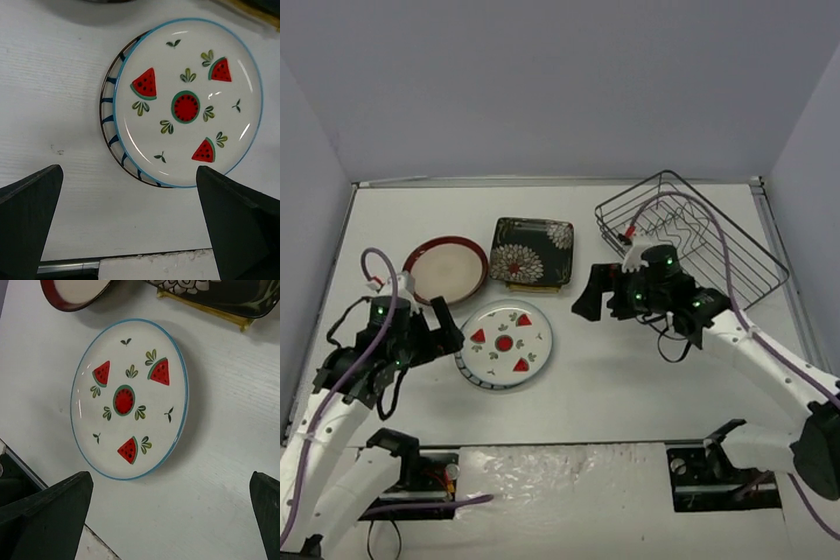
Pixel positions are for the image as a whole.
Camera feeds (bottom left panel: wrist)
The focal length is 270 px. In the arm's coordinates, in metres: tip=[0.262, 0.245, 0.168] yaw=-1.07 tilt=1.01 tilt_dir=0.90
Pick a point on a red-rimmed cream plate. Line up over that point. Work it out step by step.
Red-rimmed cream plate: pixel (74, 293)
Spot straight below the gripper: (248, 465)
Gap right in the image ≈ -0.239 m
Gap up in the image ≈ 0.246 m
Image right, in the arm's axes = (cos(yaw), sin(yaw)) = (cos(-1.07), sin(-1.07)) = (0.480, -0.877)
Image up, in the arm's axes = (-sin(yaw), cos(yaw)) = (0.877, 0.480)
Move = gap right × image right + gap up × image up = -0.239 × (0.480, -0.877) + 0.246 × (0.877, 0.480) = (0.101, 0.328) m
Goal = tip + move = (0.262, 0.245) + (0.101, 0.328) = (0.363, 0.573) m
Length of the move = √(0.101² + 0.328²) = 0.343 m
Lined up before moving (within 0.02 m)? 0.343 ≥ 0.02, so no
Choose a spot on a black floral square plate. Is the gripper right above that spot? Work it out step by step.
Black floral square plate: pixel (239, 293)
Spot straight below the gripper: (248, 465)
Gap right in the image ≈ 0.007 m, ignoring height (the point only appears left of the landing spot because of the viewpoint)
Gap up in the image ≈ 0.163 m
Image right, in the arm's axes = (cos(yaw), sin(yaw)) = (cos(-1.07), sin(-1.07)) = (0.480, -0.877)
Image up, in the arm's axes = (-sin(yaw), cos(yaw)) = (0.877, 0.480)
Move = gap right × image right + gap up × image up = 0.007 × (0.480, -0.877) + 0.163 × (0.877, 0.480) = (0.146, 0.072) m
Goal = tip + move = (0.262, 0.245) + (0.146, 0.072) = (0.408, 0.317) m
Length of the move = √(0.146² + 0.072²) = 0.163 m
Lined up (within 0.02 m)? 0.163 ≥ 0.02, so no
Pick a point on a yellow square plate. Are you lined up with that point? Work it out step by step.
Yellow square plate: pixel (206, 307)
Spot straight below the gripper: (248, 465)
Gap right in the image ≈ -0.032 m
Gap up in the image ≈ 0.166 m
Image right, in the arm's axes = (cos(yaw), sin(yaw)) = (cos(-1.07), sin(-1.07)) = (0.480, -0.877)
Image up, in the arm's axes = (-sin(yaw), cos(yaw)) = (0.877, 0.480)
Move = gap right × image right + gap up × image up = -0.032 × (0.480, -0.877) + 0.166 × (0.877, 0.480) = (0.130, 0.108) m
Goal = tip + move = (0.262, 0.245) + (0.130, 0.108) = (0.392, 0.353) m
Length of the move = √(0.130² + 0.108²) = 0.169 m
Lined up (within 0.02 m)? 0.169 ≥ 0.02, so no
